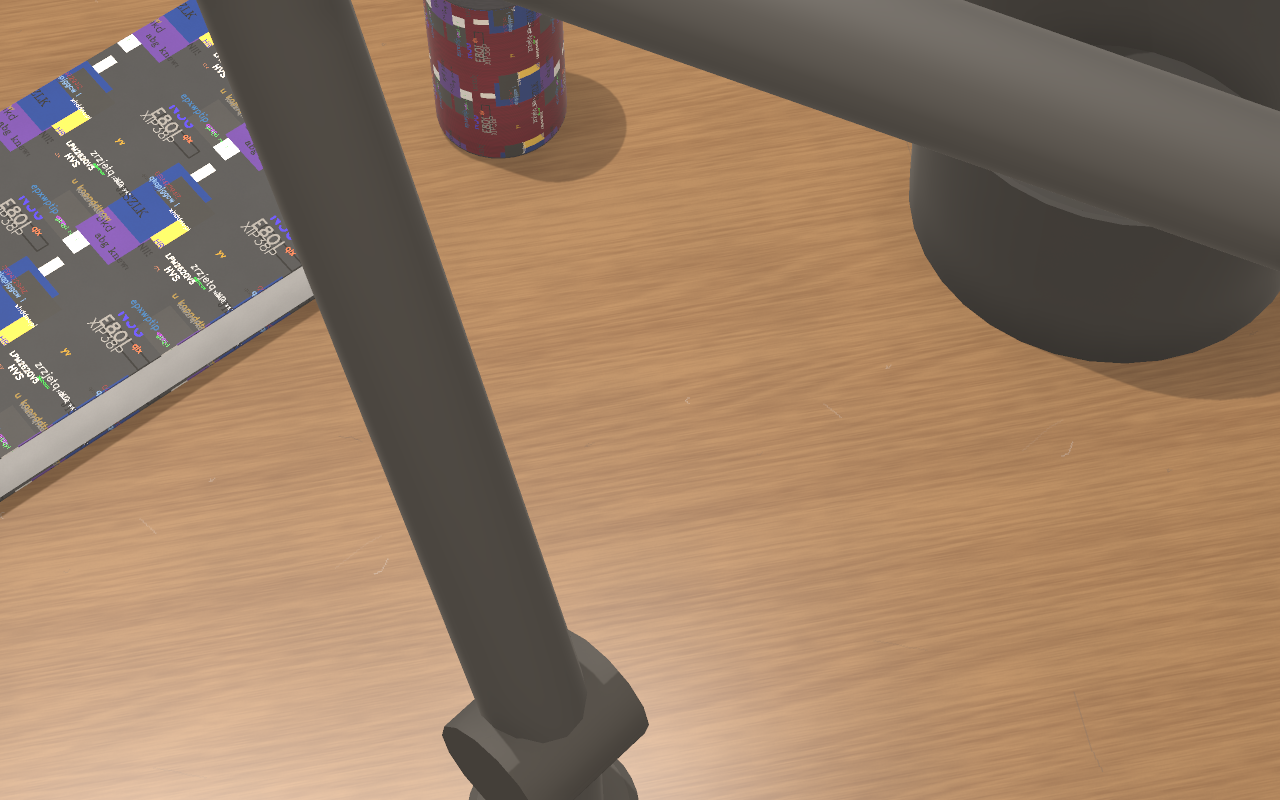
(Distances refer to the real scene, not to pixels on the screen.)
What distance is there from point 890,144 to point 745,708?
320 millimetres

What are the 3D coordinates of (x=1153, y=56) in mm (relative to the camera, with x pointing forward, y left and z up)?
(1390, -261, 175)

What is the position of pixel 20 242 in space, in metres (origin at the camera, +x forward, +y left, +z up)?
(1.303, 0.295, 0.075)

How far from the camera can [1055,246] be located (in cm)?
122.8

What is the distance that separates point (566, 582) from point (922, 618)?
161 mm

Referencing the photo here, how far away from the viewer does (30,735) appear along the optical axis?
3.938 ft

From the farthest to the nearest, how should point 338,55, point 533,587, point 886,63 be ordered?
point 533,587
point 338,55
point 886,63

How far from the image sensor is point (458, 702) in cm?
120.7

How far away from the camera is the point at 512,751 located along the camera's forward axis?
1042mm

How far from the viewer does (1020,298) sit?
127.6 cm

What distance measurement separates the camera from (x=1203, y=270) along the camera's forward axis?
4.050 ft

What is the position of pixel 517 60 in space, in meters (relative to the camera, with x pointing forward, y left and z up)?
(1.299, 0.058, 0.161)

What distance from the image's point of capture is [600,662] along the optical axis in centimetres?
106.1

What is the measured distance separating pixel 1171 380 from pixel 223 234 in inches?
17.92

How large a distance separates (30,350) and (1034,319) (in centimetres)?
46.9

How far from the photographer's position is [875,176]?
1357 mm

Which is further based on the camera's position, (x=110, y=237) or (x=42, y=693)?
(x=110, y=237)

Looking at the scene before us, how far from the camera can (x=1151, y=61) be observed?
138.8cm

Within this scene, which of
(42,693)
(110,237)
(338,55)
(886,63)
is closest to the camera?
(886,63)

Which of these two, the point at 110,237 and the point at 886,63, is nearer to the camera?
the point at 886,63

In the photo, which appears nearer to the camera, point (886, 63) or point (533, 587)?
point (886, 63)

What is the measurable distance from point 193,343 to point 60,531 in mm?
107

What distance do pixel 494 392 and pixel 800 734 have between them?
0.740 feet
